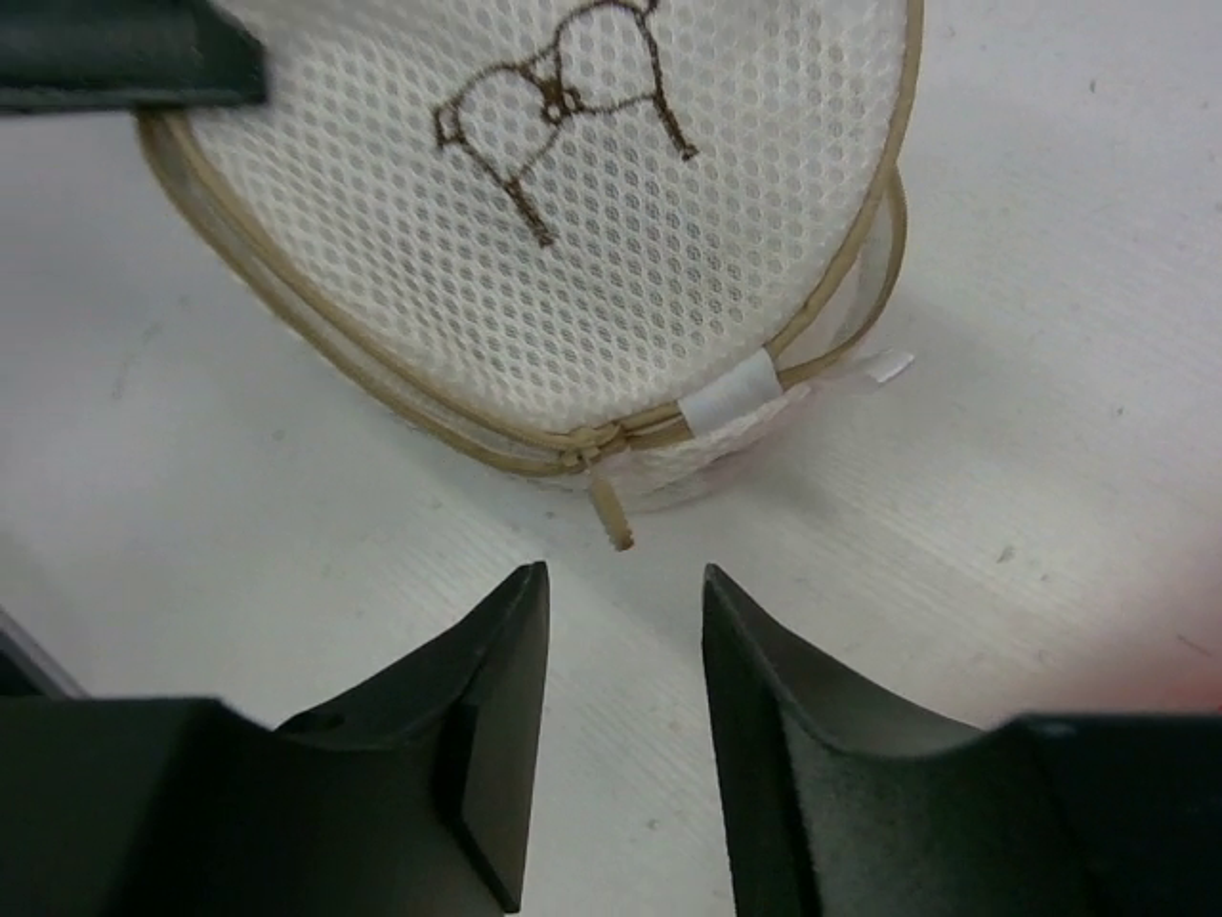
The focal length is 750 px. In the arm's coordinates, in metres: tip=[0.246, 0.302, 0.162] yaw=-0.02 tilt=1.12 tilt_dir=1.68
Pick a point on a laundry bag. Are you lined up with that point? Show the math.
Laundry bag: pixel (592, 234)
Spot straight below the gripper: (718, 598)
Offset right in the picture ≈ -0.005 m
Offset up in the picture ≈ 0.072 m
Picture right, in the arm's axes = (cos(yaw), sin(yaw)) = (cos(-0.02), sin(-0.02)) = (1.000, -0.020)
Picture up, in the arm's axes = (-sin(yaw), cos(yaw)) = (0.020, 1.000)
Move = offset right × picture right + offset up × picture up = -0.005 × (1.000, -0.020) + 0.072 × (0.020, 1.000) = (-0.004, 0.072) m
Goal = tip + move = (0.246, 0.302) + (-0.004, 0.072) = (0.242, 0.374) m
Distance to move = √((-0.004)² + 0.072²) = 0.072 m
Lined up (within 0.02 m)? 0.072 ≥ 0.02, so no
